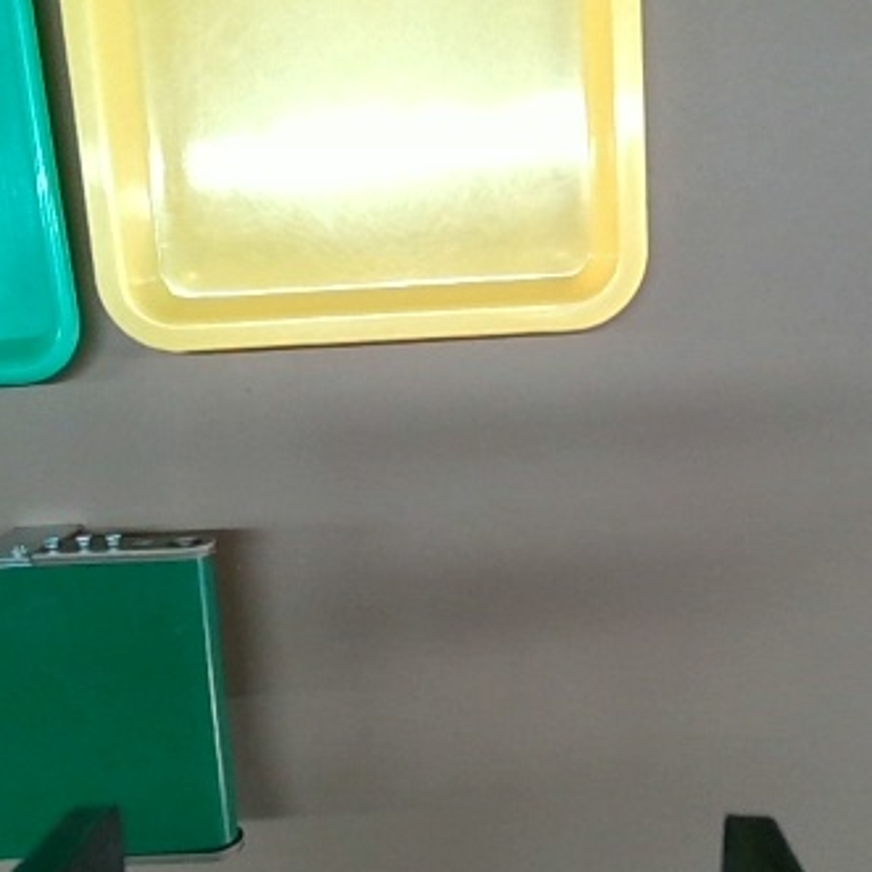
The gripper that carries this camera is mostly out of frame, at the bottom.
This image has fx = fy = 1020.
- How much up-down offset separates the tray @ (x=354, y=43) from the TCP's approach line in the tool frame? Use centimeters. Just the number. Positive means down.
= -22.6
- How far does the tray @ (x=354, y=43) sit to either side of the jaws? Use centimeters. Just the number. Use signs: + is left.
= 5.6
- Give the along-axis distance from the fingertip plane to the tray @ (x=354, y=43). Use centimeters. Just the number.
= 35.7
